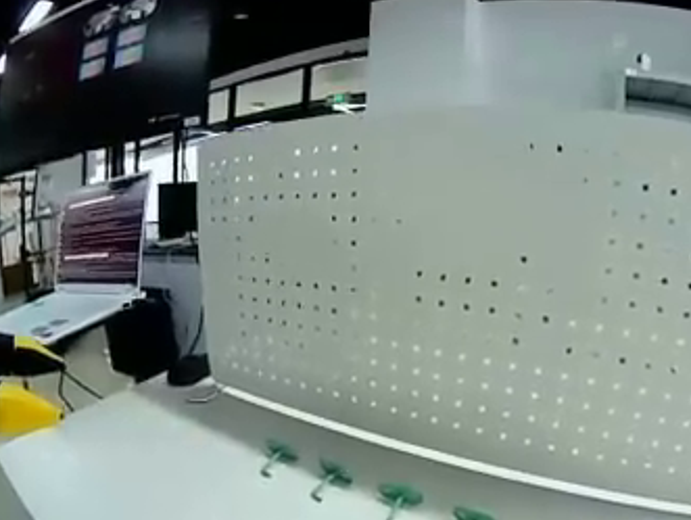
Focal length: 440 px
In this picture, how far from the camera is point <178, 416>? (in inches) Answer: I'd say 21.9in.
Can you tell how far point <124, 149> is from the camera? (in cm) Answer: Depth: 89.0cm.
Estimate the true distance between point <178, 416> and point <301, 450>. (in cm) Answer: Roughly 20.3cm in a straight line.
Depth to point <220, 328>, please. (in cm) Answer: Around 61.6cm.
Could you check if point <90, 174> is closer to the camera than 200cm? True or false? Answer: false
